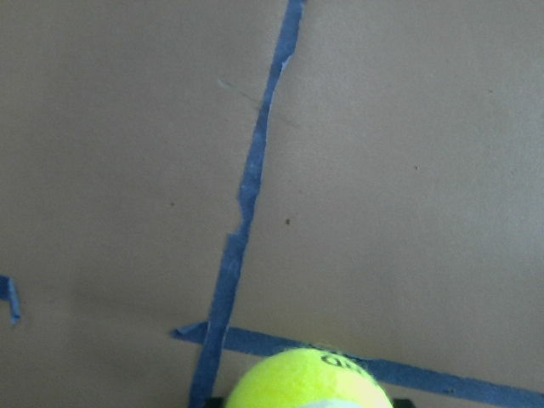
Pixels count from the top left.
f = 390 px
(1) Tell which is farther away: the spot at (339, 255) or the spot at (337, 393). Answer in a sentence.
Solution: The spot at (339, 255) is further away.
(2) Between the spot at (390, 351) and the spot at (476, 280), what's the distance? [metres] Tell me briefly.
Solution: Roughly 0.058 metres.
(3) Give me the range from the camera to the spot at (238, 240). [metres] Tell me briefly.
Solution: About 0.187 metres from the camera.
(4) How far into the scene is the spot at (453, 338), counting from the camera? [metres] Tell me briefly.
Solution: Estimated at 0.192 metres.
